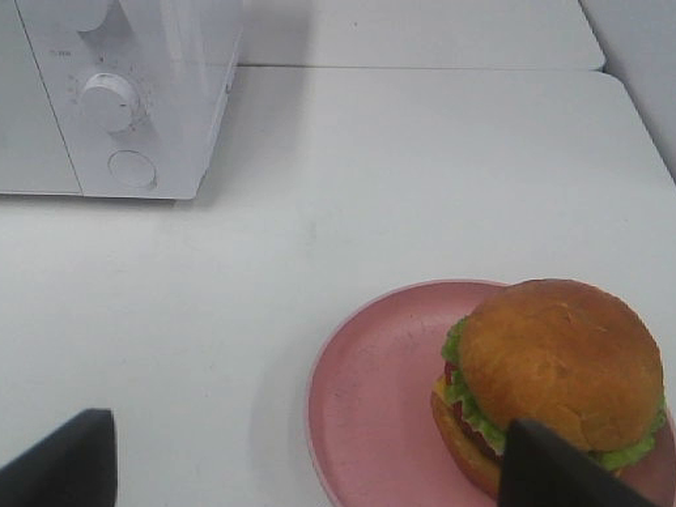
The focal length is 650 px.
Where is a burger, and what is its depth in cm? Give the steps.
Position in the image: (558, 366)
Edge pixels: (432, 402), (661, 364)
Span in pixels = √((661 - 432)² + (402 - 364)²) = 232 px
True span ≈ 11.1 cm
Distance = focal length × true span / span in pixels = 650 × 11.1 / 232 = 31.1 cm
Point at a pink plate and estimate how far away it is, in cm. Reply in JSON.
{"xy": [375, 444], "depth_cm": 36.9}
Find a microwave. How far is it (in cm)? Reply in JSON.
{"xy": [68, 92], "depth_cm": 46.1}
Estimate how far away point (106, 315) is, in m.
0.477
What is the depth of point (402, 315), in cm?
42.2
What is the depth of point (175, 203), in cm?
55.6
